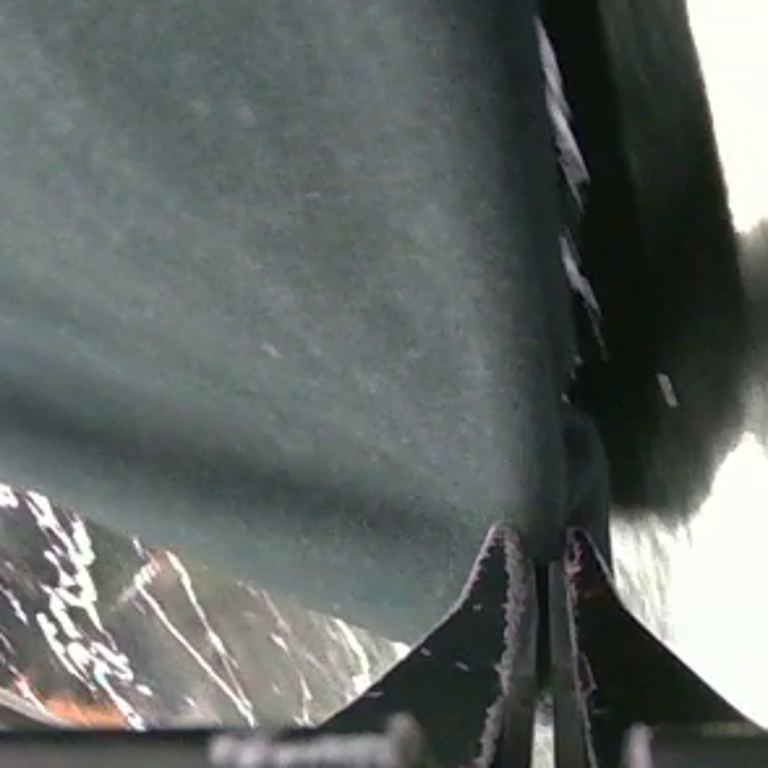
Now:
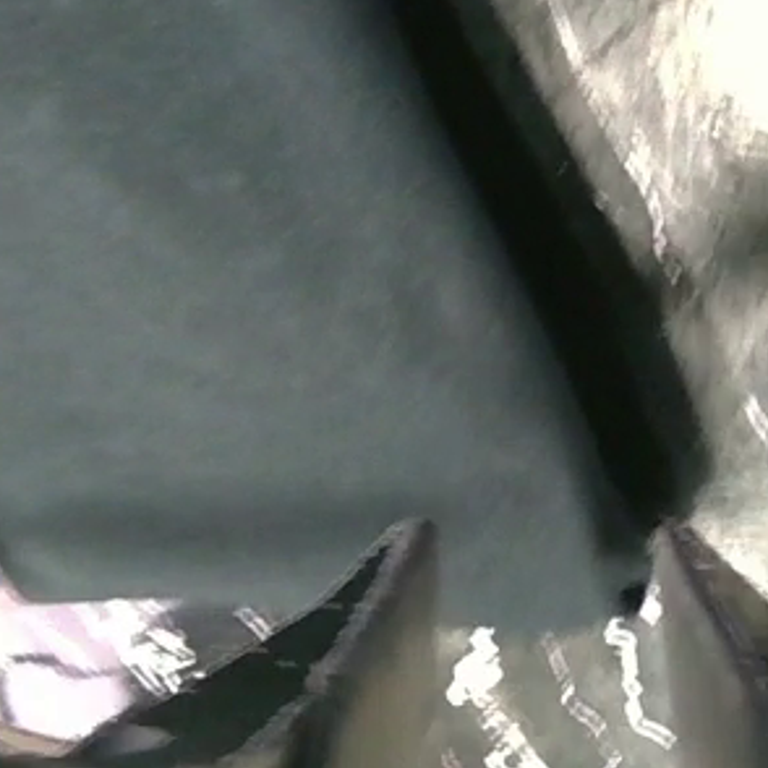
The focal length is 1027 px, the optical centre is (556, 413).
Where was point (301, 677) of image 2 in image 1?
on the gripper
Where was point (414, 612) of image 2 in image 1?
on the gripper
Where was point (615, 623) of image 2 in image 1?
out of view
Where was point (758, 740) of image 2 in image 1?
on the gripper
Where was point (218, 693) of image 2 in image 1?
on the gripper
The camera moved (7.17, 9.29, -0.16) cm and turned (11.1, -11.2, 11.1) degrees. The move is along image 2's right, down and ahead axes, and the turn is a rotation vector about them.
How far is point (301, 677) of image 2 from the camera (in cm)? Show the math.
Same point in image 1: it moves with the camera, so can't triangulate
Depth ≈ 9.0 cm
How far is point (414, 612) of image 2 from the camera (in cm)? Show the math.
Same point in image 1: it moves with the camera, so can't triangulate
Depth ≈ 12.1 cm
